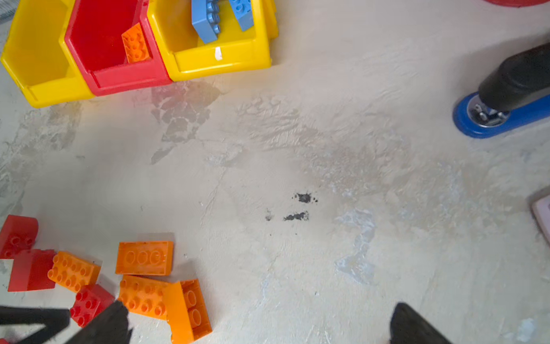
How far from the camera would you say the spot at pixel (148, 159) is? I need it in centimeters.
Looks like 32.2 cm.
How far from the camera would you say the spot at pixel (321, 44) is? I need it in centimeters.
Looks like 29.6 cm.
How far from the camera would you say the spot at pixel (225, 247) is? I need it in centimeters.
Looks like 26.7 cm.
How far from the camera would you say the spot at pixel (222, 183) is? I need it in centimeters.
Looks like 28.6 cm.
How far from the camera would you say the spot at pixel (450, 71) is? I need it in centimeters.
Looks like 25.3 cm.
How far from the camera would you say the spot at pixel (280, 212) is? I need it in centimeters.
Looks like 26.1 cm.
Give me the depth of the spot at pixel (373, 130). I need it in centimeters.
About 25.8 cm from the camera.
